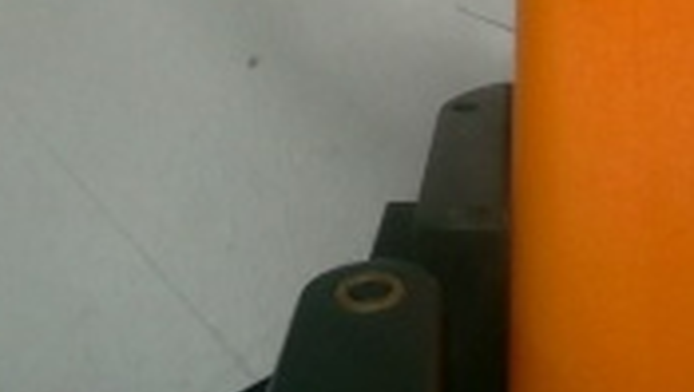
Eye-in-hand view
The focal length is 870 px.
Of the brush handle at (x=640, y=29) and the spot at pixel (x=136, y=235), the more distant from the viewpoint is the spot at pixel (x=136, y=235).
Measured in 3D, the distance from the spot at pixel (x=136, y=235) to the brush handle at (x=640, y=29) is 14 cm.
In this image, the depth of the spot at pixel (x=116, y=9) is roughly 21 cm.
